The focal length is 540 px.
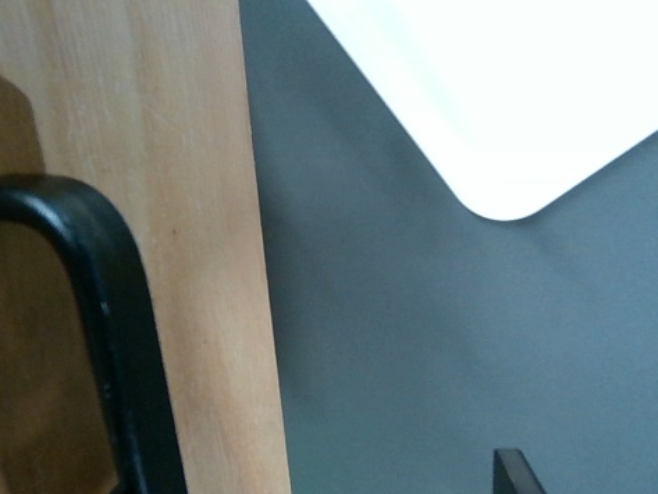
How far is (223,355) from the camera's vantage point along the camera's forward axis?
0.594 ft

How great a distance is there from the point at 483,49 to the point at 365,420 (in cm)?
28.8

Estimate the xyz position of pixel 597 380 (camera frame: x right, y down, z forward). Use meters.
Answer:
(0.176, 0.088, 0.336)

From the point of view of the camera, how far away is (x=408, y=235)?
36.6 centimetres

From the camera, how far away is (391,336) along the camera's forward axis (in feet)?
1.29

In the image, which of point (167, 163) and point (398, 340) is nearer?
point (167, 163)

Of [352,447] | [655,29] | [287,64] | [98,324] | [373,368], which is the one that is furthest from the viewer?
[352,447]

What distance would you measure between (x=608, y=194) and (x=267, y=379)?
22.7cm

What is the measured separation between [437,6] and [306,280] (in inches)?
8.24

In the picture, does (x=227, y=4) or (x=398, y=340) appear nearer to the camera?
(x=227, y=4)

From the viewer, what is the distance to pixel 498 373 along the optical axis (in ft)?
1.20

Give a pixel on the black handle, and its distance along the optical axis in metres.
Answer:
[123, 344], 0.106 metres

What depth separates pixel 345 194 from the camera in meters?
0.38

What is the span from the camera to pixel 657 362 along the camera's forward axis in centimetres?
31.7

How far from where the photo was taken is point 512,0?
296mm

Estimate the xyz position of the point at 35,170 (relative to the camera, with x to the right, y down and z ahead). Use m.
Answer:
(-0.066, -0.017, 0.125)

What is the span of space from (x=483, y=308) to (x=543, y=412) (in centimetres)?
8.6

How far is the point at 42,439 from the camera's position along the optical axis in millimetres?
128
